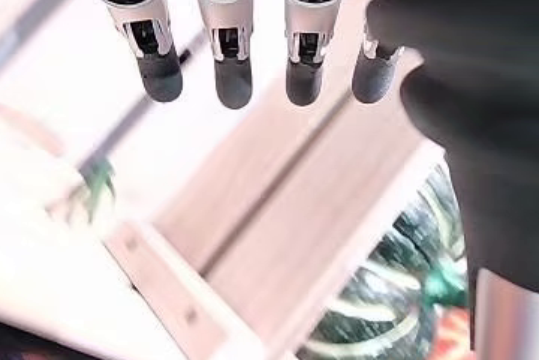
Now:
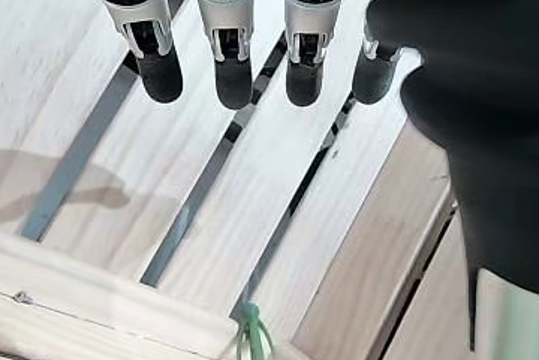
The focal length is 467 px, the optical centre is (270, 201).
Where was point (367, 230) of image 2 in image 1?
[258, 118]
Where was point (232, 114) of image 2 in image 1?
out of view
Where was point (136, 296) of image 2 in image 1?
out of view
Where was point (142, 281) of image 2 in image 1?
out of view
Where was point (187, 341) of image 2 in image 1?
[11, 174]
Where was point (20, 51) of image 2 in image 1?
out of view
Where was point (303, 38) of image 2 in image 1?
on the gripper
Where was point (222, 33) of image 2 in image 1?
on the gripper
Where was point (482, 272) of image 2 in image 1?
on the gripper
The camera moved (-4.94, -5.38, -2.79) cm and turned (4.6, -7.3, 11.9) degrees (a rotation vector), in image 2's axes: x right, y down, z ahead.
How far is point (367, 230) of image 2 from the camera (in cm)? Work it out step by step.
In image 1: (258, 118)
Lens distortion: small
Corrected for the turn = (258, 118) rotated by (-4.6, 7.3, -11.9) degrees = (304, 154)
Shift in y = 154 − 230 = -76 px
Pixels from centre = 154 − 201 = -47 px
Depth = (focal length × move down − pixels from centre × move ahead) ÷ shift = (467 × (-5.38) − (-47) × (-2.79)) ÷ (-76) = (-2512.46 − 131.13) ÷ (-76) = -2643.59 ÷ (-76) = 34.8 cm
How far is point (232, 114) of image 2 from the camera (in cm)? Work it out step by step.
In image 1: out of view, so can't triangulate
Depth by eye ≈ 28.1 cm
